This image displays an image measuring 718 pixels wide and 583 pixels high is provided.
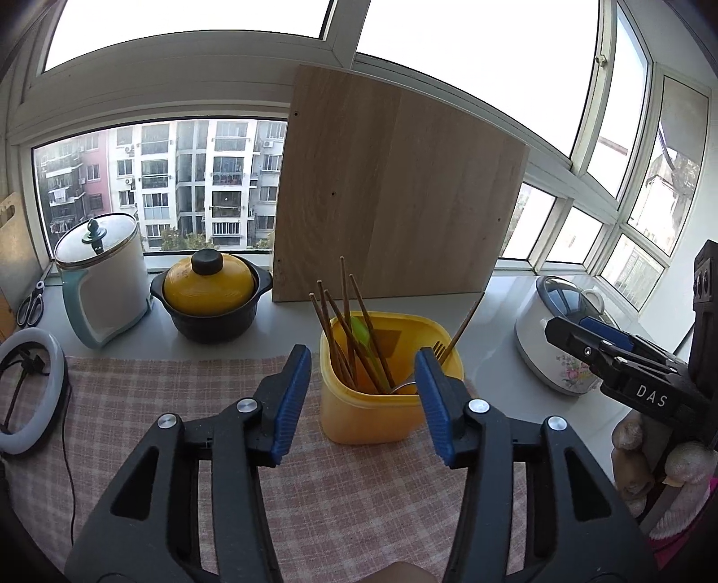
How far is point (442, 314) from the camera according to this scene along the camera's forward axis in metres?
0.583

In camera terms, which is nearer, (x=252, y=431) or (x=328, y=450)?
(x=252, y=431)

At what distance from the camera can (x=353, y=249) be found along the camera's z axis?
0.500m

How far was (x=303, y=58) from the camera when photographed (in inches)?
12.48

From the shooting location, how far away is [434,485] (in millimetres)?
272

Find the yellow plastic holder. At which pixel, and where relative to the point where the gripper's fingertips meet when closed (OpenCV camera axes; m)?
(373, 413), offset (0.012, 0.086, 0.106)

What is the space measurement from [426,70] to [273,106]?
0.331 metres

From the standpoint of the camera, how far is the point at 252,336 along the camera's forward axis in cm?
41.5

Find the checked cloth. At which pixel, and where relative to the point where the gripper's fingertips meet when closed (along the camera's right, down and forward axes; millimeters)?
[180, 404], offset (-236, 124, 149)

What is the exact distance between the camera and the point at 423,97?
0.392 m

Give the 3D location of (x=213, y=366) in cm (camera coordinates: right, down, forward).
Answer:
(-21.2, 11.9, 34.5)

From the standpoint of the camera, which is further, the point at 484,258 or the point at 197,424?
the point at 484,258

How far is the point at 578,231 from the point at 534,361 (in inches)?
40.40

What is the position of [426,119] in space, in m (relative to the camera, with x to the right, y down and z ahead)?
(0.116, -0.287, 0.416)

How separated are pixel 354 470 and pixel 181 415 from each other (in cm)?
22.8

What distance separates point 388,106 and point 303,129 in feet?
0.480

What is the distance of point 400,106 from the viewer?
39.0 centimetres

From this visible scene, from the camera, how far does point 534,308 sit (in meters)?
0.479

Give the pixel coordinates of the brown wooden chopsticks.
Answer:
(345, 324)

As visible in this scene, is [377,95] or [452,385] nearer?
[452,385]
